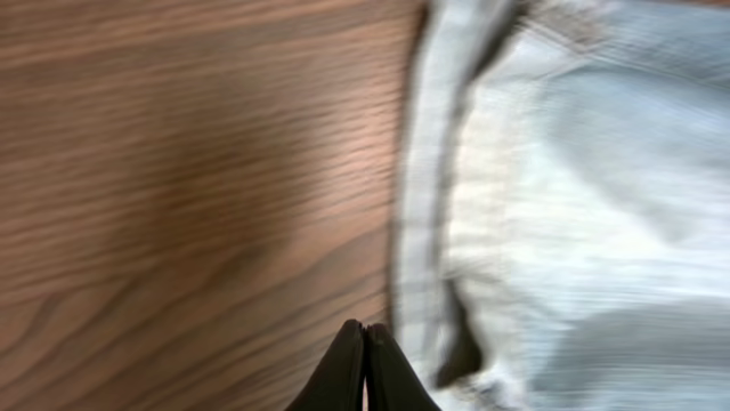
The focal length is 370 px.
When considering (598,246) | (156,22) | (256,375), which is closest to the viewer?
(156,22)

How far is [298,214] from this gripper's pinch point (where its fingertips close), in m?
0.081

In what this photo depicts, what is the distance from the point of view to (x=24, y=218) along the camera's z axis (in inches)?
5.76

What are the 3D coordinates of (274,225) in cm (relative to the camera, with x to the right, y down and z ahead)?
(-4.1, 0.8, 16.3)

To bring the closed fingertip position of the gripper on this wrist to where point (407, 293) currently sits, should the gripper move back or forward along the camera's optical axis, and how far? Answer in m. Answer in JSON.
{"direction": "forward", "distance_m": 0.081}

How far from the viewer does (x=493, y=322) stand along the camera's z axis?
18.6 centimetres

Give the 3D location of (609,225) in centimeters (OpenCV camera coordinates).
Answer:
(12.6, 1.0, 19.1)

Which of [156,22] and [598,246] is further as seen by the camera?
[598,246]

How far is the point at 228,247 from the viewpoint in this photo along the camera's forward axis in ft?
0.527

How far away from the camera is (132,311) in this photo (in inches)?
6.17

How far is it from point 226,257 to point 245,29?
0.097m

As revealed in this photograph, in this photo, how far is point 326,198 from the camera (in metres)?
0.165

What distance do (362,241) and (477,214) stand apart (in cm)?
5.7

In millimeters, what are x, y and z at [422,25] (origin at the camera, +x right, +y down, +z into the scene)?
(25, -81, 164)

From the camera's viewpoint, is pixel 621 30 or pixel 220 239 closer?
pixel 220 239

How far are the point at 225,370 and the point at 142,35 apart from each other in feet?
0.477

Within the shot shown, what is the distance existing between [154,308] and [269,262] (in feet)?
0.172

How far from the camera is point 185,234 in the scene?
0.516ft

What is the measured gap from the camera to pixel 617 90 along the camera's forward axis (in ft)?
0.603

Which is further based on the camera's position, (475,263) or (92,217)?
(475,263)

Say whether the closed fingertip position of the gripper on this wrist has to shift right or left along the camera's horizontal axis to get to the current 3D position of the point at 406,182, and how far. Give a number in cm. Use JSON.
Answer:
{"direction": "right", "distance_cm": 1.9}

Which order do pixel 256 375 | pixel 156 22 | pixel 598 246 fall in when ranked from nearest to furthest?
pixel 156 22
pixel 256 375
pixel 598 246

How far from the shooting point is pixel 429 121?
0.556 ft

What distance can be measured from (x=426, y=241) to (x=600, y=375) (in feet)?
0.419

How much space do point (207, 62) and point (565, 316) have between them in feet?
0.689

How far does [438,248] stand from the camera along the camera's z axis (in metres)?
0.177

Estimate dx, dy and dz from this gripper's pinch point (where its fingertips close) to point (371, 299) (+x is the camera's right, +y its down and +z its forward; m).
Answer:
(0.003, 0.010, 0.079)
